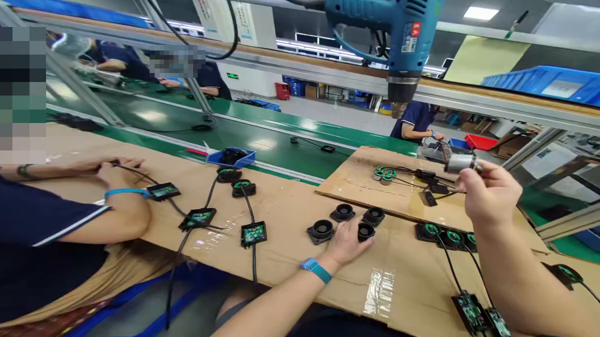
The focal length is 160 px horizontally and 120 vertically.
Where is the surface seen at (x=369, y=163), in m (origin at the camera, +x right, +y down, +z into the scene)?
(0.332, -0.033, 0.725)

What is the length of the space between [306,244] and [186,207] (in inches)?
15.47

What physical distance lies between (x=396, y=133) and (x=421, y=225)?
1.001 meters

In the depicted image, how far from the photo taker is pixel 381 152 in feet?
2.725

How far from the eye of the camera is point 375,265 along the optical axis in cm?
35.7

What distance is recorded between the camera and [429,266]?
1.021 feet

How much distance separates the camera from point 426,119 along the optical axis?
95.9cm

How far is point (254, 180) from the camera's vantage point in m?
0.733

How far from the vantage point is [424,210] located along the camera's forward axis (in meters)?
0.435

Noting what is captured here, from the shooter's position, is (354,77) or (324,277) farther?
(354,77)

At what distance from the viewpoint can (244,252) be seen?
1.535 ft

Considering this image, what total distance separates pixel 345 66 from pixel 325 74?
0.209 ft

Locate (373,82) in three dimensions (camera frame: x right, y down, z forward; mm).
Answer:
(179, -297, 374)

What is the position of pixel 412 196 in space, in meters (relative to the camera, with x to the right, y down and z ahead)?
(0.414, 0.146, 0.493)

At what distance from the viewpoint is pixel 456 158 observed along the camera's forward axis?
0.568ft

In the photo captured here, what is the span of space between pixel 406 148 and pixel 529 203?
810 millimetres

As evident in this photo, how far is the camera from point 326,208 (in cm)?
54.7

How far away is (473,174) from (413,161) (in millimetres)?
694

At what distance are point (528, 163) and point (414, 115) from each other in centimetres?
81.6
